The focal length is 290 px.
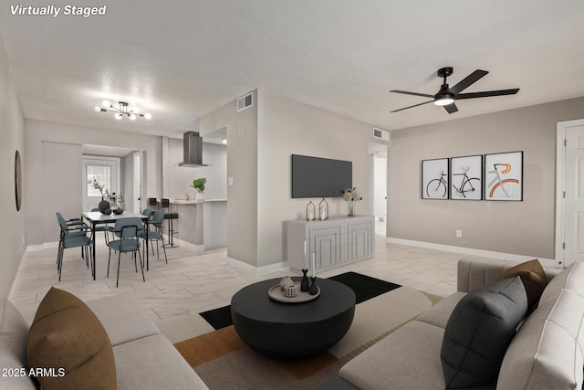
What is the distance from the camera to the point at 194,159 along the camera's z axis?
699 centimetres

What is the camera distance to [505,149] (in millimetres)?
5273

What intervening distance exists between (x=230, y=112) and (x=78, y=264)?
3.64 m

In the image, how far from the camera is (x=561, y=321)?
3.43 feet

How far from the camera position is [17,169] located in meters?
4.15

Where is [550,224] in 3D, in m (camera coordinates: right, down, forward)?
(4.35, 0.49, 4.81)

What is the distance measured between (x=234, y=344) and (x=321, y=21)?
2842 mm

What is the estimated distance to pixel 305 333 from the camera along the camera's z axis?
1796mm

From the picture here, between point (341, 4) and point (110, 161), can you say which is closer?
point (341, 4)

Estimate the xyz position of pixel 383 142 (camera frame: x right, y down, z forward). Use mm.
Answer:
(2155, -1244, 6723)

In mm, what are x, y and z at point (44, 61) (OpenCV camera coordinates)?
(-2874, -1546, 3318)

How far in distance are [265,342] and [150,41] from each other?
117 inches

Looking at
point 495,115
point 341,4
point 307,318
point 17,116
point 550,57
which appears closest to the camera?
point 307,318

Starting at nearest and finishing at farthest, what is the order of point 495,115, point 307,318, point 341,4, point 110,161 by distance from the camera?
point 307,318
point 341,4
point 495,115
point 110,161

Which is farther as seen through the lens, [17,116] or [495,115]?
[495,115]

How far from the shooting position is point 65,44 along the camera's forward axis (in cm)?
293

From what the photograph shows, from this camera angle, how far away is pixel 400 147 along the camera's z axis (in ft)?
22.5

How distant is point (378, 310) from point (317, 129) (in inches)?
128

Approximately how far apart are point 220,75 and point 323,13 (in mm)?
1778

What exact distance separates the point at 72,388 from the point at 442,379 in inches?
54.9

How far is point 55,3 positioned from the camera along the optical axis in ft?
7.55

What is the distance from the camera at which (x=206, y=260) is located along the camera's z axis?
514cm
